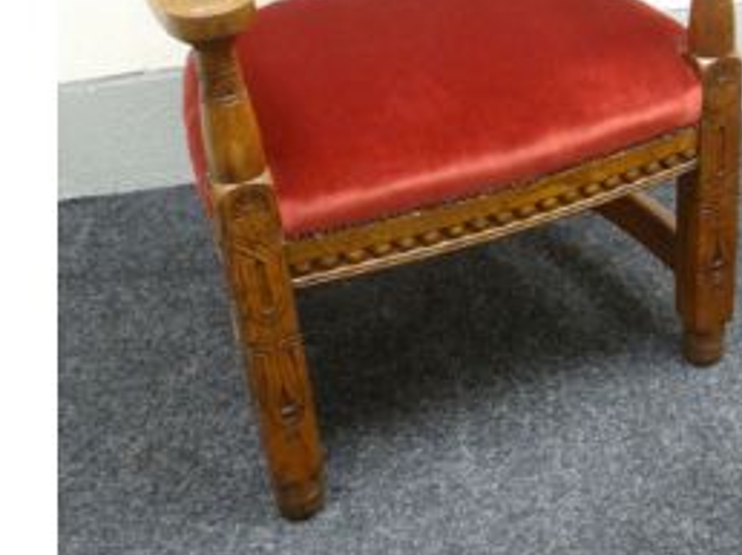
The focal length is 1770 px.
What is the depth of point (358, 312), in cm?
239.3
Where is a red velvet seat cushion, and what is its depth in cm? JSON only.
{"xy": [450, 87], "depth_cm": 196.7}
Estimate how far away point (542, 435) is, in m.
2.173
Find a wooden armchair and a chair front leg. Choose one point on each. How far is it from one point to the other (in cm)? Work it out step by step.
Wooden armchair: pixel (412, 47), depth ≈ 203.7 cm
Chair front leg: pixel (263, 283), depth ≈ 187.0 cm
Offset in the image plane ≈ 29.2 cm
Depth offset = 203.7 - 187.0 = 16.7 cm
Straight-line distance = √(offset in the image plane² + depth offset²) = √(29.2² + 16.7²) = 33.6 cm
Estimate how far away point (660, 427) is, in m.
2.176
